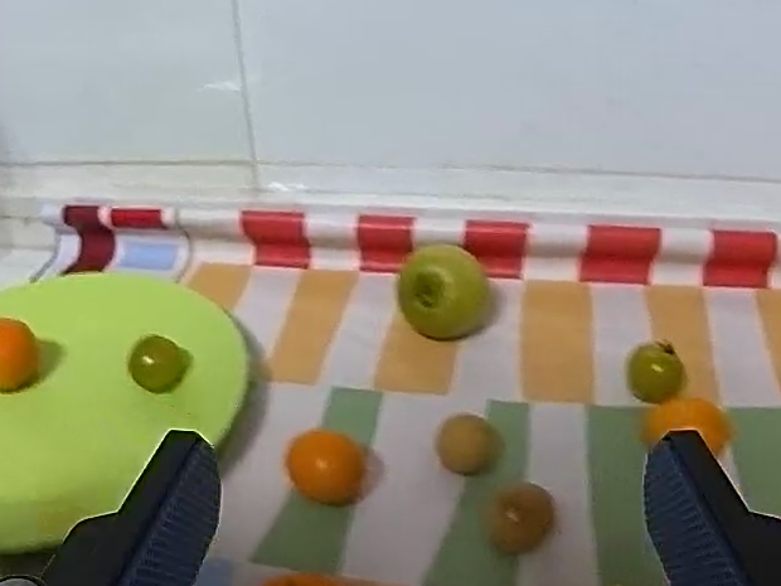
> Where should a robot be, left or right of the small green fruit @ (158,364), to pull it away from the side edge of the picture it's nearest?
right
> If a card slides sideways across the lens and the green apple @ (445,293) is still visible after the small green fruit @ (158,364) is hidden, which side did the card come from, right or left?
left
